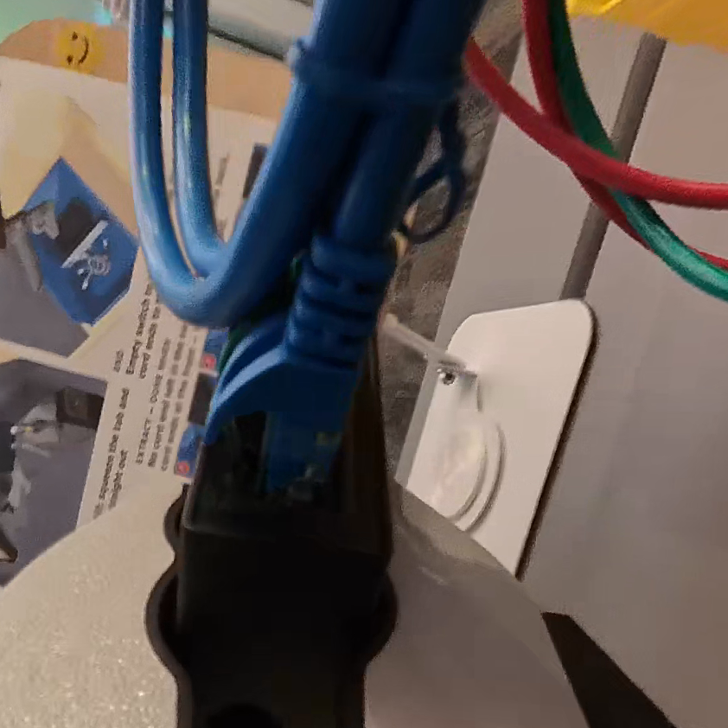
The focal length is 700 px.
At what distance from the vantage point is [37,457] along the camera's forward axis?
14.07 inches

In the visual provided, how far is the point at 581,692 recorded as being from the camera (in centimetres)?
7.9

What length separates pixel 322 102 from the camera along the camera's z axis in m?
0.064

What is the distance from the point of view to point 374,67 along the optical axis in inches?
2.50

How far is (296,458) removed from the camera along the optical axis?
7.9 centimetres

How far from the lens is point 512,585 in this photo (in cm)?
9.7

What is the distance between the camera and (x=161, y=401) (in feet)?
1.187

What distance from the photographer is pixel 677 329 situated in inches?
14.22

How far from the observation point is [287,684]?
0.087 meters

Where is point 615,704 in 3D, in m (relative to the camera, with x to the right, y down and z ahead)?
(0.029, 0.040, 0.077)
